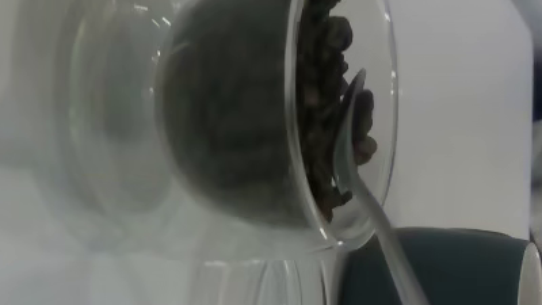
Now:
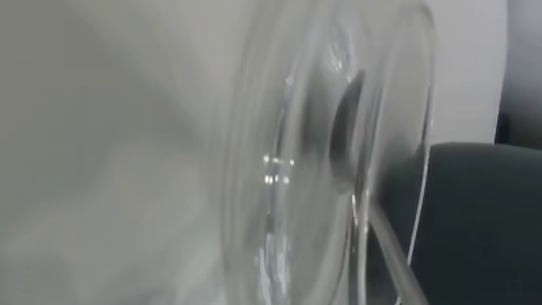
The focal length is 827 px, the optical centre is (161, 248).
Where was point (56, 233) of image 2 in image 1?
out of view
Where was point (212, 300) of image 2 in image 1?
out of view
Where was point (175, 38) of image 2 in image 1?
out of view
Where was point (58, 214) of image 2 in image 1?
out of view
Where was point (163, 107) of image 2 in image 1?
out of view
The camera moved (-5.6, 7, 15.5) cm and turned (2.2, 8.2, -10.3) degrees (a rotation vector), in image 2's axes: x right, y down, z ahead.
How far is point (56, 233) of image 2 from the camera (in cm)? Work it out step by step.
Same point in image 1: out of view, so can't triangulate
Depth ≈ 11.3 cm
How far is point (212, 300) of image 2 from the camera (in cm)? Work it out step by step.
Same point in image 1: out of view, so can't triangulate
Depth ≈ 17.0 cm
